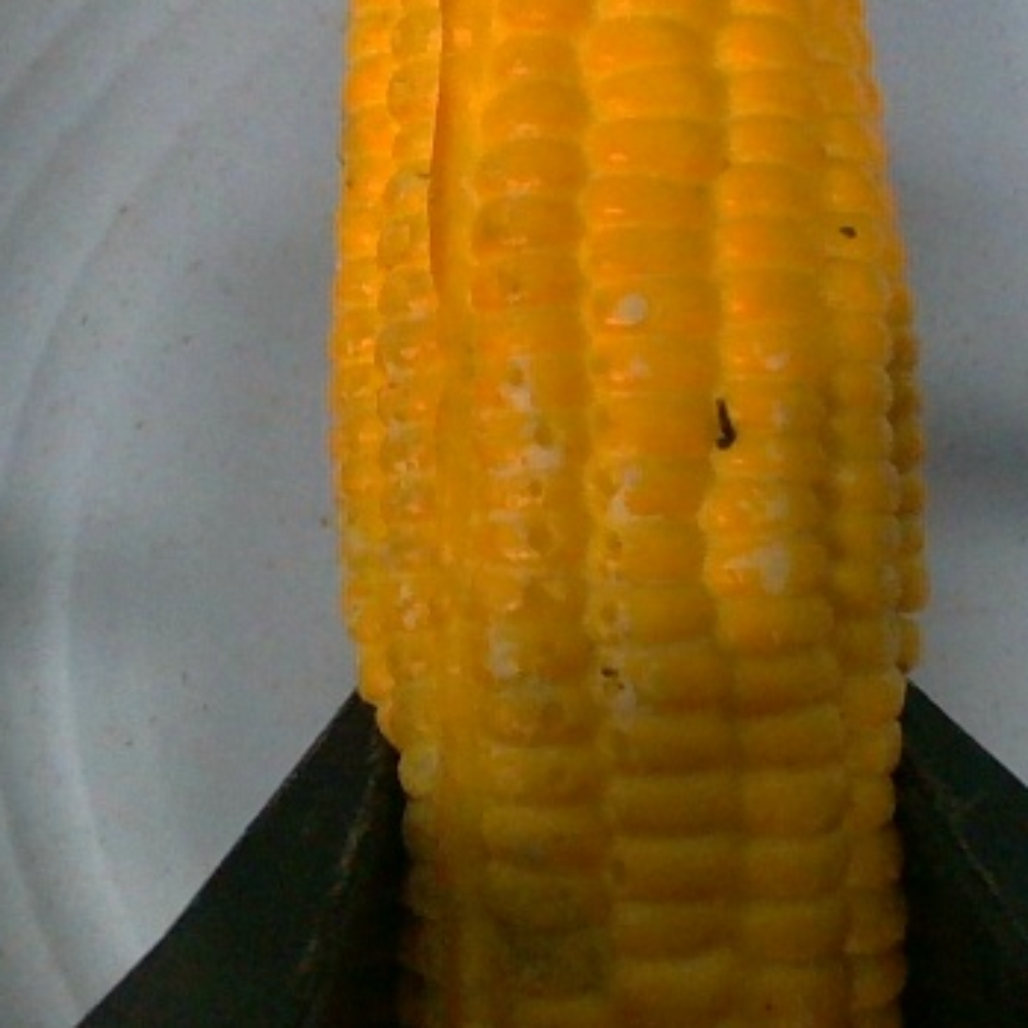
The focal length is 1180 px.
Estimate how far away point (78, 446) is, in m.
0.12
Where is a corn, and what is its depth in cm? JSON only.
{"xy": [631, 443], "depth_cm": 7.1}
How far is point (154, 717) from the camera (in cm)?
11.5
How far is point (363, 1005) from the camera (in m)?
0.07
